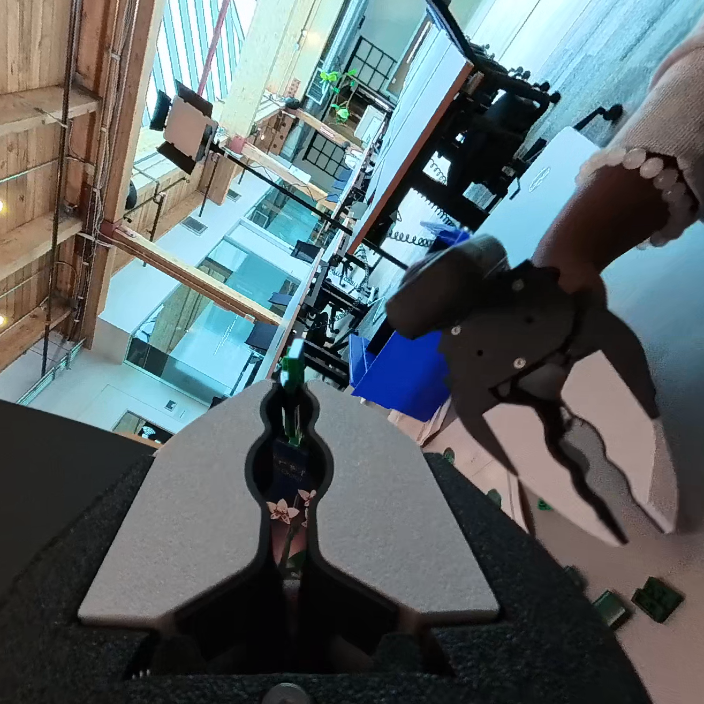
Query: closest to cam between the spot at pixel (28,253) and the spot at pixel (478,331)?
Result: The closer one is the spot at pixel (478,331).
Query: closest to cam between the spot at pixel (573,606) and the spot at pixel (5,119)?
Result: The closer one is the spot at pixel (573,606).
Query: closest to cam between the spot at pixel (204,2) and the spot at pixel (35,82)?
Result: The closer one is the spot at pixel (35,82).
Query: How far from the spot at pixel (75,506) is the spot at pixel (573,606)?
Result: ~0.55 m
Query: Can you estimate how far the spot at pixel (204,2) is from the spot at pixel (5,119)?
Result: The distance is about 3.29 m.
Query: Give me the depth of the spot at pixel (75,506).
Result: It's 0.45 m away.
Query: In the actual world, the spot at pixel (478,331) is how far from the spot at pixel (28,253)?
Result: roughly 4.86 m
